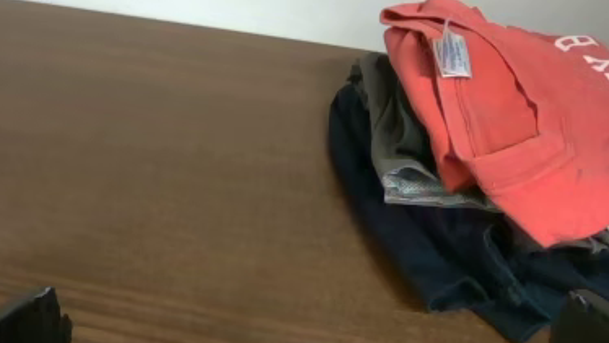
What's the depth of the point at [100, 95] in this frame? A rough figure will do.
Maybe 47 centimetres.

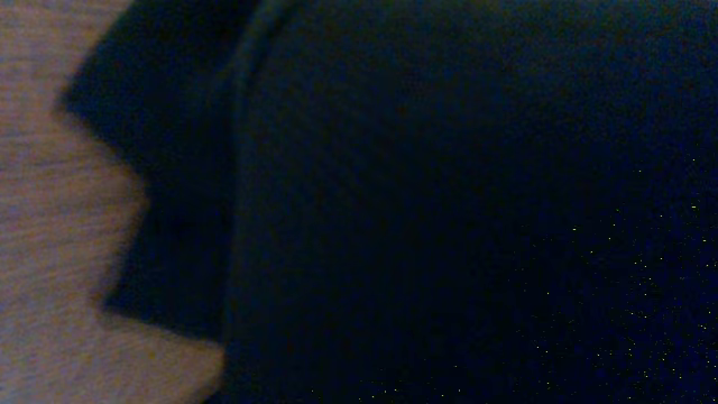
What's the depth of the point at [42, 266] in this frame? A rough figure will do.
Maybe 8 centimetres.

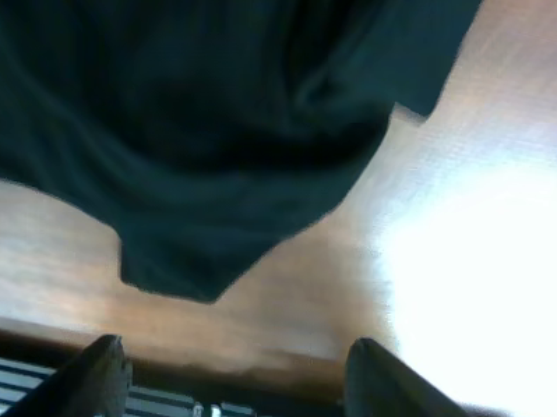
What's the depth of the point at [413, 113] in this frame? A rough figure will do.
Maybe 25 centimetres.

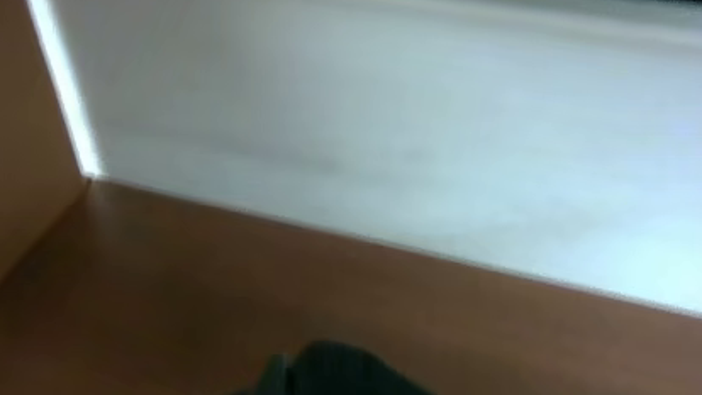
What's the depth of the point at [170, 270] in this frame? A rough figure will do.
Maybe 77 centimetres.

